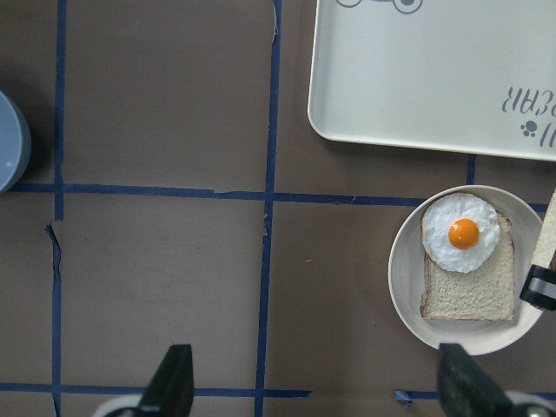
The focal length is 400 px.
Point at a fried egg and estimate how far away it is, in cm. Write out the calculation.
Pixel: (460, 228)
Edges: (460, 193), (460, 272)
Span in pixels = 272 - 193 = 79 px
Physical span ~ 9.0 cm
Distance from the camera = focal length * physical span / span in pixels = 400 * 9.0 / 79 = 45.6 cm
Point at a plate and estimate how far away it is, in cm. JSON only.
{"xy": [481, 336], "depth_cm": 48.0}
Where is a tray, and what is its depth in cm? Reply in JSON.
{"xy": [427, 74], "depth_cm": 47.1}
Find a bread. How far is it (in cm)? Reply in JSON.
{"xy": [479, 294], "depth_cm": 47.1}
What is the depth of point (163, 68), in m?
0.457
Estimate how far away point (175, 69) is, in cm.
45.8
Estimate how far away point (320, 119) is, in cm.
46.6
